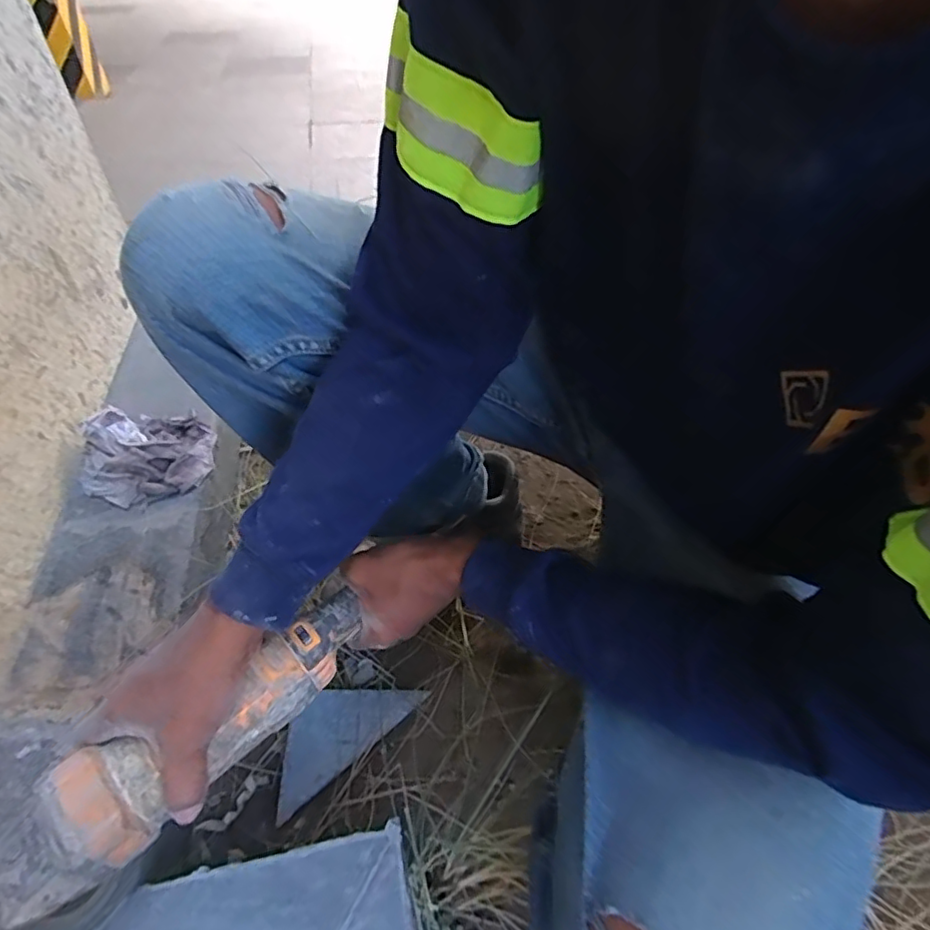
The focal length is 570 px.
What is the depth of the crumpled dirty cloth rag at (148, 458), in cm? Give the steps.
Endpoints: (82, 459), (215, 460)
Physical size: about 15.7 cm
Size in pixels = sqrt((215 - 82)^2 + (460 - 459)^2) = 133 px
Distance from the camera = focal length * physical size / size in pixels = 570 * 15.7 / 133 = 67.3 cm
